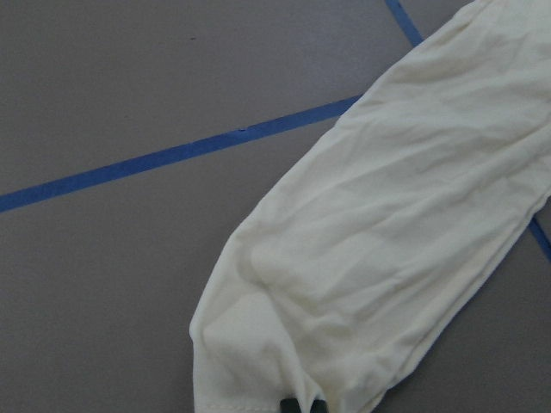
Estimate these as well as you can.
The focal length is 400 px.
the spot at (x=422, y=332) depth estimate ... 193 millimeters
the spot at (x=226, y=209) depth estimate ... 214 millimeters
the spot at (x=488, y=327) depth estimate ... 199 millimeters
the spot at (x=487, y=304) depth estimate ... 203 millimeters
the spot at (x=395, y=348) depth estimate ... 189 millimeters
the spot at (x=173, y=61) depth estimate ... 251 millimeters
